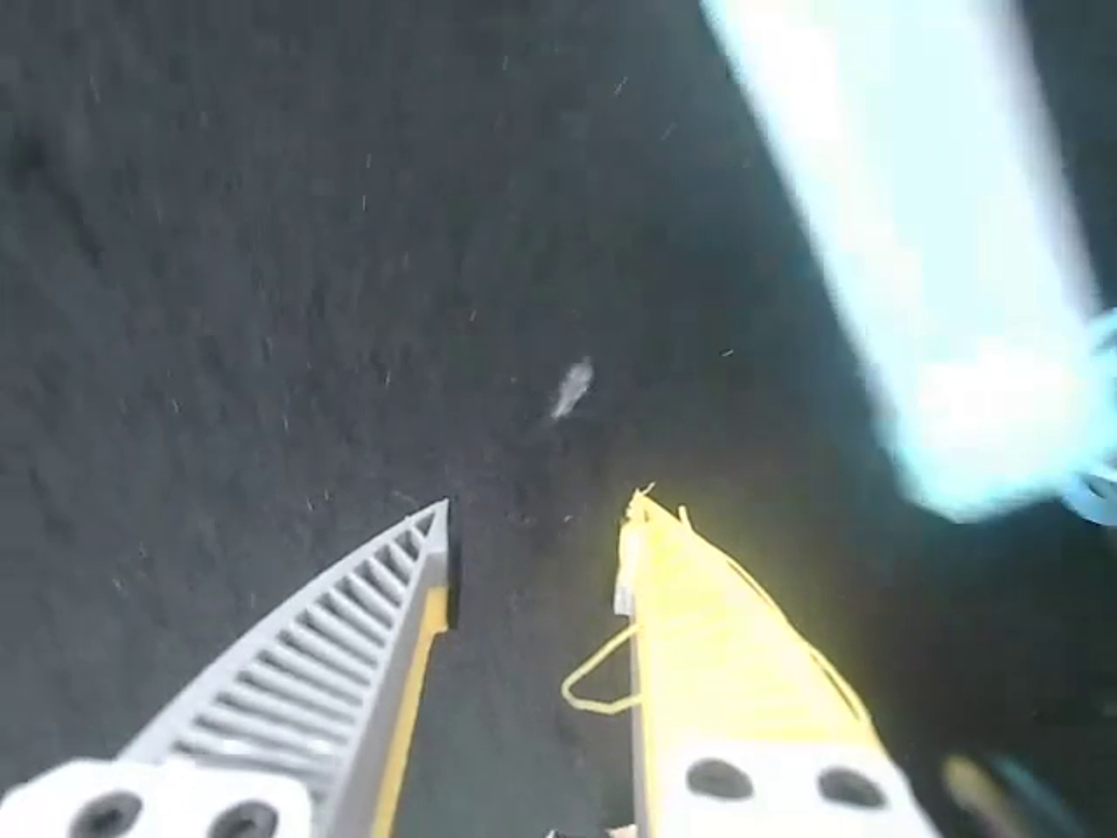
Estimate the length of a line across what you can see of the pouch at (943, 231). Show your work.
True span ~ 6.4 cm
Opposite edges: (825, 281), (1065, 181)
Span in the image = sqrt((1065 - 825)**2 + (281 - 181)**2) = 260 px
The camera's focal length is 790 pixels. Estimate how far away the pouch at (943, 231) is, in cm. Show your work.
Depth = focal length * true span / span in the image = 790 * 6.4 / 260 = 19.4 cm
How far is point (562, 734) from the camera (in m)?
0.229
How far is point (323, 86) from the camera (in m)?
0.217
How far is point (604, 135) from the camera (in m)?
0.213
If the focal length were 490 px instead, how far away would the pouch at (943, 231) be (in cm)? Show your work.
Depth = focal length * true span / span in the image = 490 * 6.4 / 260 = 12.1 cm
